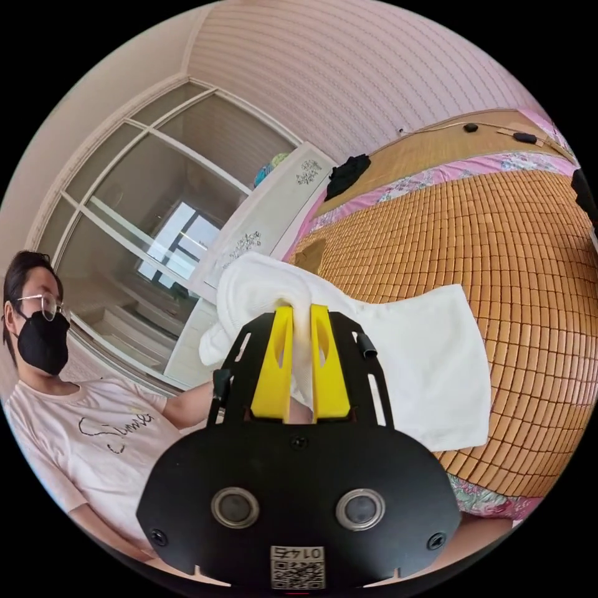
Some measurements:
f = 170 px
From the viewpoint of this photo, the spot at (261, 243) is 1.26 m away.
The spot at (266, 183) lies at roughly 1.22 m from the camera.
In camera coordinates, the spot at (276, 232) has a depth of 1.30 m.
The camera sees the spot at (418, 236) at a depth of 0.43 m.
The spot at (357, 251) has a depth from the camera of 0.64 m.
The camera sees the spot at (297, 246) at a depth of 1.23 m.
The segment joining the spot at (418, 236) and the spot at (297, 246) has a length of 0.91 m.
